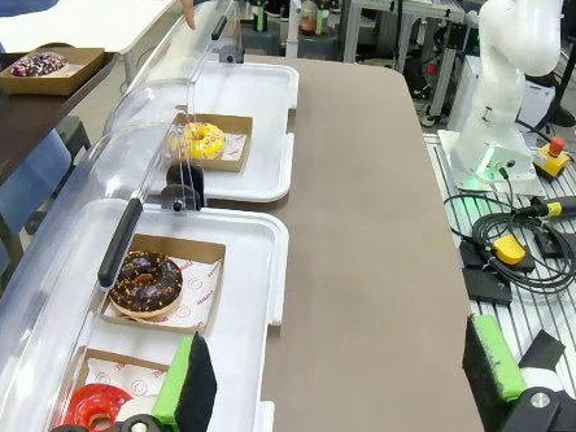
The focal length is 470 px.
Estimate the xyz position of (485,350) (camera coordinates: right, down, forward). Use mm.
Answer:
(55, 38, 121)

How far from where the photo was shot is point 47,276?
507 millimetres

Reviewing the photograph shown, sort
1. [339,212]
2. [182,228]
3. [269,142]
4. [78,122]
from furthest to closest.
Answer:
[78,122], [269,142], [339,212], [182,228]

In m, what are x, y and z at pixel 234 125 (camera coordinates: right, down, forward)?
(-0.096, -0.161, 0.822)

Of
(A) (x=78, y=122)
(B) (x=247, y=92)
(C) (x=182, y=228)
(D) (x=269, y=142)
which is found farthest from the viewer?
(A) (x=78, y=122)

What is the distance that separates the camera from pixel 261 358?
1.623 ft

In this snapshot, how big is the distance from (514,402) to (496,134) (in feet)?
3.193

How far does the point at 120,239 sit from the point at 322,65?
838mm

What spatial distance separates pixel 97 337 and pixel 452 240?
0.507 m

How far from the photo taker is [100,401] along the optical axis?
0.414 m

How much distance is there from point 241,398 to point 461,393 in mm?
250

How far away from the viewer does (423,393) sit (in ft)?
1.625

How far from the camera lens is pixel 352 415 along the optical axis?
0.473 metres

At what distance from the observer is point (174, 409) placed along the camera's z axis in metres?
0.114

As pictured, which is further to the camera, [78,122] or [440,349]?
[78,122]

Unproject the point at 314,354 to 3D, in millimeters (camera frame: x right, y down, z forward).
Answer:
(30, 160, 526)

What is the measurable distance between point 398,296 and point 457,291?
0.281 ft

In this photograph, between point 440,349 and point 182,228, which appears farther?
point 182,228

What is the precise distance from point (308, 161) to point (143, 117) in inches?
12.90

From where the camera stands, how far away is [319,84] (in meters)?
1.004

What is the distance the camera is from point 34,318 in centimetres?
47.7

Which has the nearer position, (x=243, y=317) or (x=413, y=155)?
(x=243, y=317)

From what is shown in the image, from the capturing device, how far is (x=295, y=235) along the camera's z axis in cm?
66.5
